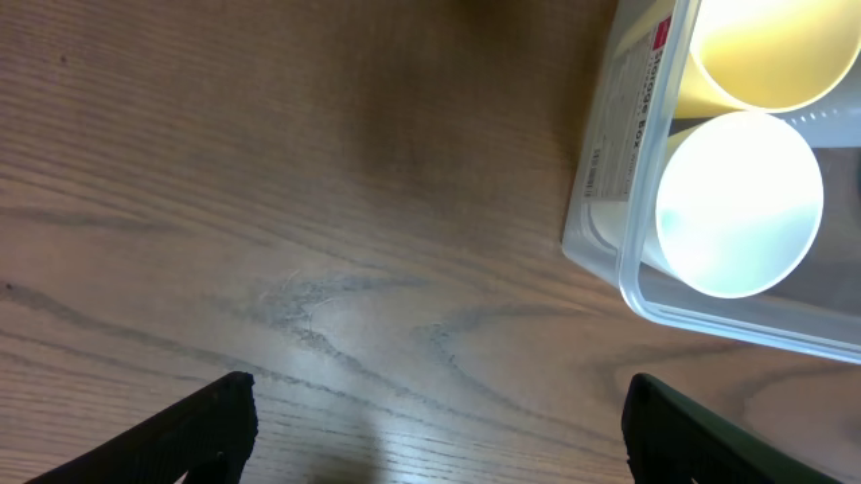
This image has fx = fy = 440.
left or right from the fingertips to the yellow cup located at column 772, row 54: right
remaining stroke from the gripper tips to the container located at column 799, row 317 (centimetres): 17
forward gap from fingertips along the approach axis to the yellow cup located at column 772, row 54 (centimetres): 14
tool-frame move to the white cup located at column 736, row 217 (centimetres): right 13, up 0, forward 11
hand lateral shift for the container located at column 799, row 317 (centimetres): right 25
